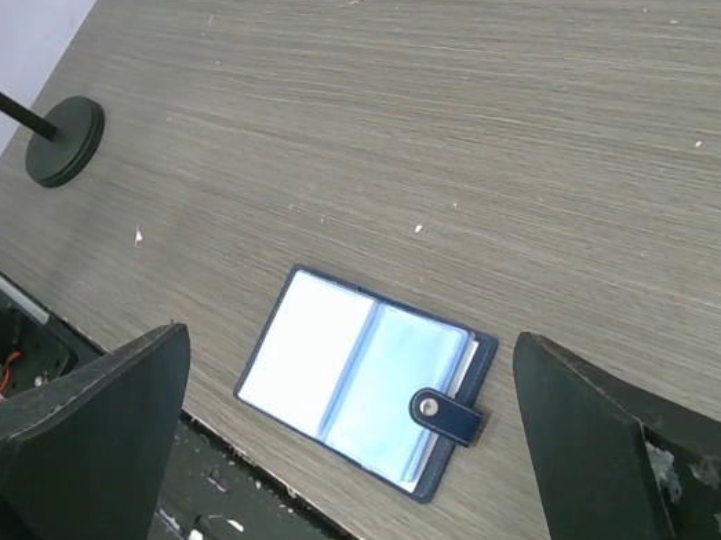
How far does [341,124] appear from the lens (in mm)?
472

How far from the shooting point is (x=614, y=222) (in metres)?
0.34

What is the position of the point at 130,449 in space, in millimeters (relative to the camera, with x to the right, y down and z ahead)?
(-43, 34, 111)

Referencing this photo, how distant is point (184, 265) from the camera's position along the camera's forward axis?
0.50m

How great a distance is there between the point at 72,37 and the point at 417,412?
0.68m

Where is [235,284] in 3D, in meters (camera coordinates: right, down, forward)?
(-0.098, 0.011, 0.464)

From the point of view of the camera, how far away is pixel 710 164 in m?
0.33

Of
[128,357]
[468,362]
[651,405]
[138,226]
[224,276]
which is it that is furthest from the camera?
[138,226]

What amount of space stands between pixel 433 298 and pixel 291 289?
0.10 meters

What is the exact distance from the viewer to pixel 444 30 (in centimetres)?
45.6

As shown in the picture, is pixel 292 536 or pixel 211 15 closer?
pixel 292 536

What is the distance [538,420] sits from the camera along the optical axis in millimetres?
127

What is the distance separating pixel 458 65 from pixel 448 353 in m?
0.22

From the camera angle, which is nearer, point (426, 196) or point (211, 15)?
point (426, 196)

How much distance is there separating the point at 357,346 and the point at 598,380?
28.3 cm

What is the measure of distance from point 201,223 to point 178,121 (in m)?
0.13

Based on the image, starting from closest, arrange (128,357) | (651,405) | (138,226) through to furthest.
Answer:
(651,405) < (128,357) < (138,226)

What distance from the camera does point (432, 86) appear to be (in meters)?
0.44

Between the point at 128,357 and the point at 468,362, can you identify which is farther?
the point at 468,362

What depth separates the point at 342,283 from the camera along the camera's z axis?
406 millimetres

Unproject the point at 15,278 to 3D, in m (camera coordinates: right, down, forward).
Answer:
(-0.358, 0.009, 0.613)

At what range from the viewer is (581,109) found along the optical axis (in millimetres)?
379

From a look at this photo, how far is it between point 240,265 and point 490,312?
0.21 meters
